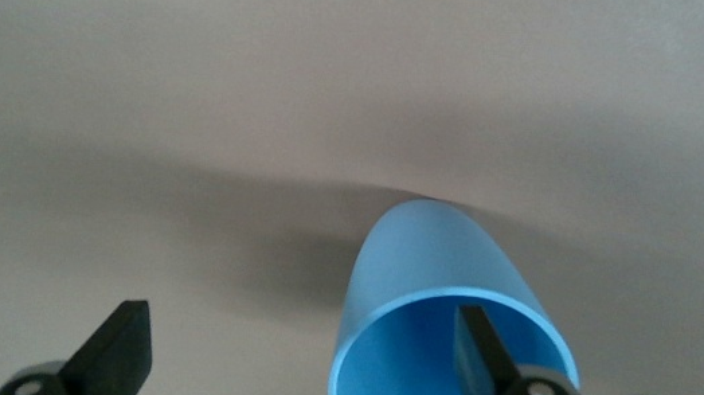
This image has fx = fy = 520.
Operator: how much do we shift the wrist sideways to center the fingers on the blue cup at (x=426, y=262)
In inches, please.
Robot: right: 1.6 in
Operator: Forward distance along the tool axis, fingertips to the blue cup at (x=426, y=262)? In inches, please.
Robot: 0.7 in
